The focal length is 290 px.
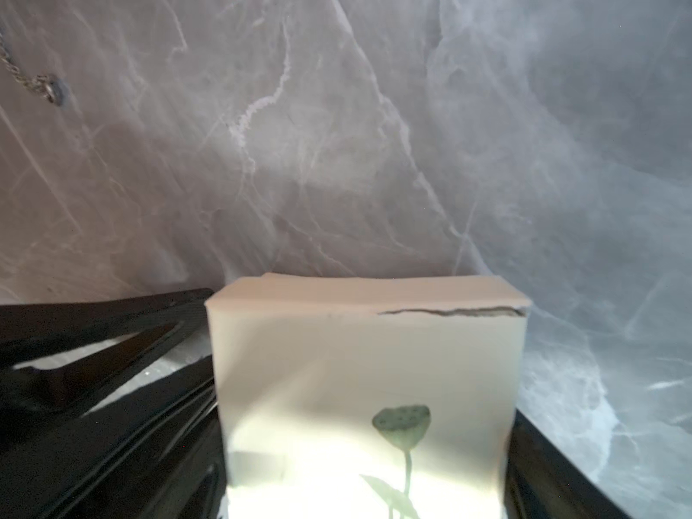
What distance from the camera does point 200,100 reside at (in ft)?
0.366

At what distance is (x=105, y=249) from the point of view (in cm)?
13.3

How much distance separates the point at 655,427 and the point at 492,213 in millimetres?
104

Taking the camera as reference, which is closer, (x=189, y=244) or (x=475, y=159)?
(x=475, y=159)

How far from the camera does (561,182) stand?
96 mm

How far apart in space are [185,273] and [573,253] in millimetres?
154

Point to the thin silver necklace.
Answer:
(52,89)

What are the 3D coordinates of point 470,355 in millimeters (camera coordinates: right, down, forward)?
(34, 24, 77)

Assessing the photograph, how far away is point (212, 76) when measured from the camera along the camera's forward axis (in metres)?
0.109

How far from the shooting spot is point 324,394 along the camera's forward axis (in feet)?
0.273

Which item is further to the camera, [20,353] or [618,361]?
[618,361]

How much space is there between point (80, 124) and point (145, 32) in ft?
0.147

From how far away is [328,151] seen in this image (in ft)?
0.353

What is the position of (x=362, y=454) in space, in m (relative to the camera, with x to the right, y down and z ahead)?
(0.005, 0.053, 0.085)

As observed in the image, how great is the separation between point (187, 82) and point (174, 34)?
1.5cm

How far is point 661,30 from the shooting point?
0.082 meters

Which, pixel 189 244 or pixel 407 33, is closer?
pixel 407 33

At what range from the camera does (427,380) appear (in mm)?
79
